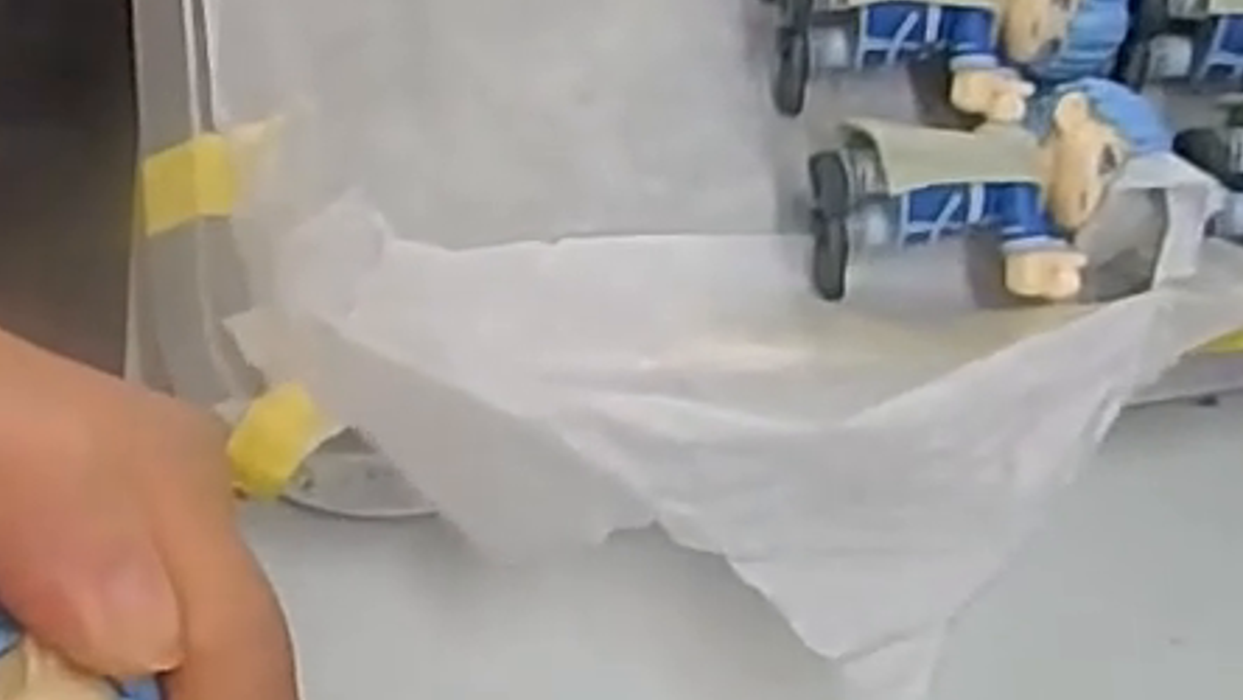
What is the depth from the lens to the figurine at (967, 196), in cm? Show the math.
Opposite edges: (807, 169), (1170, 151)
Actual size parallel to the image plane ≈ 6.3 cm
Size in pixels = sqrt((1170 - 807)^2 + (169 - 151)^2) = 363 px
Focal length ≈ 1620 px
Distance = focal length * actual size / size in pixels = 1620 * 6.3 / 363 = 28.1 cm
